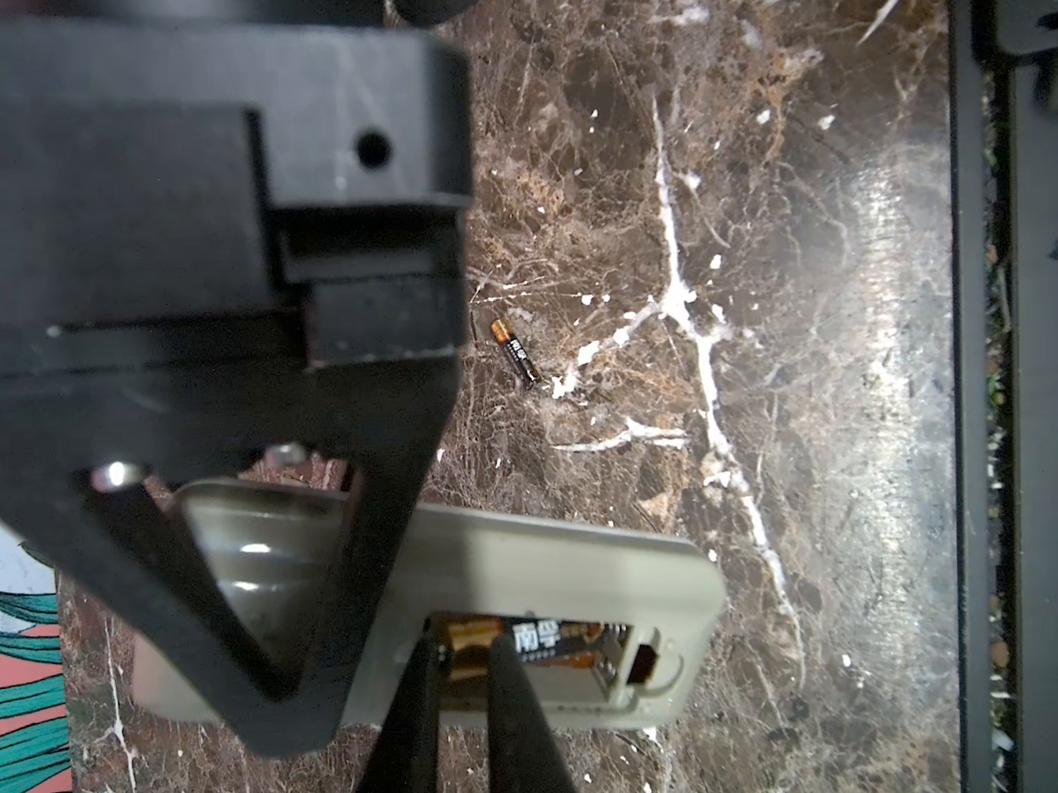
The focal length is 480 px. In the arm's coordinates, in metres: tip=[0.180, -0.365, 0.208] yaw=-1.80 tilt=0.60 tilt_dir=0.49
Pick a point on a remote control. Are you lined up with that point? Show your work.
Remote control: pixel (530, 562)
Going straight down, the gripper lands at: (466, 654)
Gap right in the image ≈ 0.010 m
Gap up in the image ≈ 0.017 m
Image right, in the arm's axes = (cos(yaw), sin(yaw)) = (cos(-1.80), sin(-1.80)) = (-0.227, -0.974)
Image up, in the arm's axes = (-sin(yaw), cos(yaw)) = (0.974, -0.227)
Move = gap right * image right + gap up * image up = 0.010 * (-0.227, -0.974) + 0.017 * (0.974, -0.227) = (0.014, -0.014) m
Goal = tip + move = (0.180, -0.365) + (0.014, -0.014) = (0.194, -0.379) m
Distance to move = sqrt(0.014^2 + (-0.014)^2) = 0.01980 m
Lined up (within 0.02 m)? 0.01980 < 0.02, so yes
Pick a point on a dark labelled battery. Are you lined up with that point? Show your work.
Dark labelled battery: pixel (560, 640)
Going straight down, the gripper lands at: (466, 654)
Gap right in the image ≈ 0.016 m
Gap up in the image ≈ -0.002 m
Image right, in the arm's axes = (cos(yaw), sin(yaw)) = (cos(-1.80), sin(-1.80)) = (-0.227, -0.974)
Image up, in the arm's axes = (-sin(yaw), cos(yaw)) = (0.974, -0.227)
Move = gap right * image right + gap up * image up = 0.016 * (-0.227, -0.974) + (-0.002) * (0.974, -0.227) = (-0.006, -0.015) m
Goal = tip + move = (0.180, -0.365) + (-0.006, -0.015) = (0.174, -0.380) m
Distance to move = sqrt((-0.006)^2 + (-0.015)^2) = 0.016 m
Lined up (within 0.02 m)? 0.016 < 0.02, so yes
